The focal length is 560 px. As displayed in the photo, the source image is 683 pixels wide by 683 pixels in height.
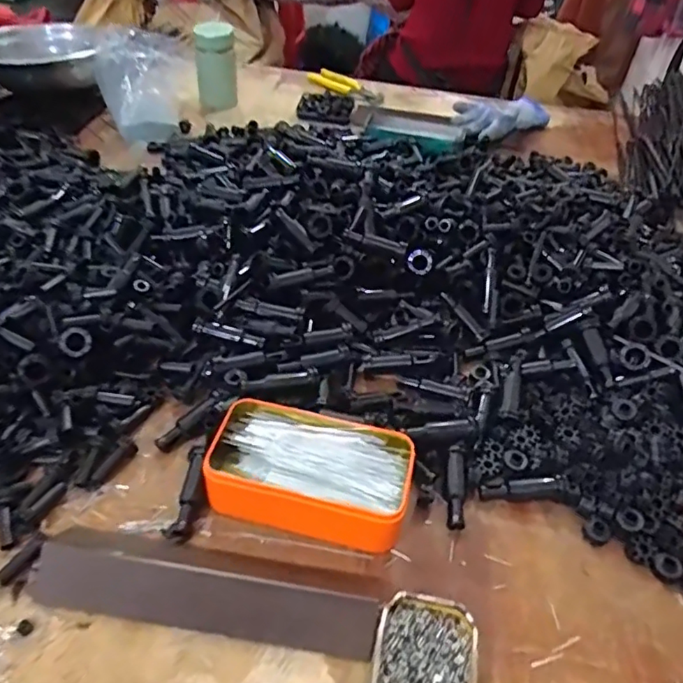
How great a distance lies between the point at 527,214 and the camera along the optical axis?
58.9 centimetres

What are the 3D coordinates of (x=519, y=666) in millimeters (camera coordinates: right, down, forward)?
(113, 206, 353)

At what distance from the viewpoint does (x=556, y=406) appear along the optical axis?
474mm

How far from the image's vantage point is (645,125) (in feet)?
3.136

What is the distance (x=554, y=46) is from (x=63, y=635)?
1.629 m

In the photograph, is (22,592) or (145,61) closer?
(22,592)

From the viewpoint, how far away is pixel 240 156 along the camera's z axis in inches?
27.27

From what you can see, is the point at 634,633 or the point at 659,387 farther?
the point at 659,387

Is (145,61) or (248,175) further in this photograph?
(145,61)

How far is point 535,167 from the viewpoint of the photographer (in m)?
0.690

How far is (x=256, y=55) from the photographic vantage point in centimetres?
207.5

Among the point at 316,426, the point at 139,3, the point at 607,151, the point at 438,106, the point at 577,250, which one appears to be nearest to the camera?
the point at 316,426

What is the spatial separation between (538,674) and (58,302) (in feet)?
1.520

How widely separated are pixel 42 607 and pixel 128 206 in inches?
16.52

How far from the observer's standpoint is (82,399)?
1.465 feet

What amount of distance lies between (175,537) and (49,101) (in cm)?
72.2

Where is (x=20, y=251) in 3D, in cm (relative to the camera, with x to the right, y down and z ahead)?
(-31.7, -8.9, 55.0)

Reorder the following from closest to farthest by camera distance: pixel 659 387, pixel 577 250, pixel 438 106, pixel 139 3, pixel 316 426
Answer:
pixel 316 426
pixel 659 387
pixel 577 250
pixel 438 106
pixel 139 3

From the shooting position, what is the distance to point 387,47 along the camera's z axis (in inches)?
65.92

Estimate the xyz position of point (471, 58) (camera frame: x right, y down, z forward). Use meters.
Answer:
(0.373, -0.810, 1.595)

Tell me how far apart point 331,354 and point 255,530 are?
16.7 cm

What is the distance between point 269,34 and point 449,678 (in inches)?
89.08

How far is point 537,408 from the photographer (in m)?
0.484
